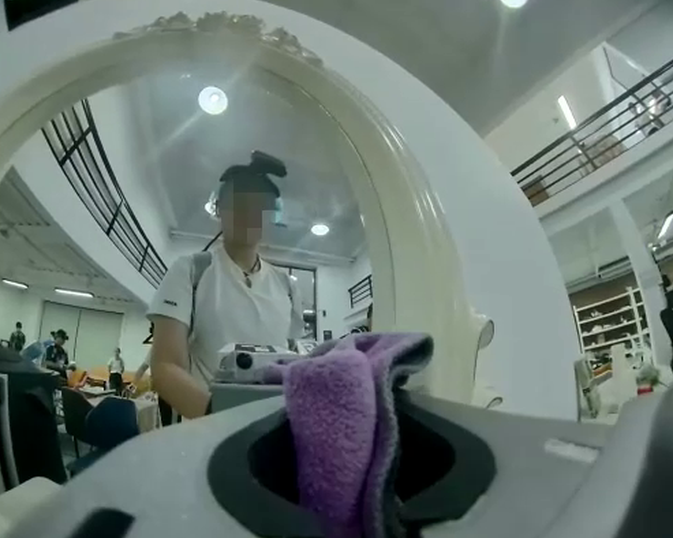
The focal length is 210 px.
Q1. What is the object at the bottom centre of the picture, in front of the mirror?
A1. A fuzzy purple cloth

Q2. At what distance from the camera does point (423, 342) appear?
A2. 99 millimetres

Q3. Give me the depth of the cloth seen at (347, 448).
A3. 60 millimetres

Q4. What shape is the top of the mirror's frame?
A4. Curved, like an arch

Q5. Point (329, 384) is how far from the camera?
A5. 70 millimetres

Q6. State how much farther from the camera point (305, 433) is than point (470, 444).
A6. 20 millimetres

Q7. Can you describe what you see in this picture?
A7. A purple cloth with a grey edge is held in front of an ornate cream-framed mirror, which reflects a person in a white shirt wearing a device on their head, inside a large room with upper-level railings and people in the background.

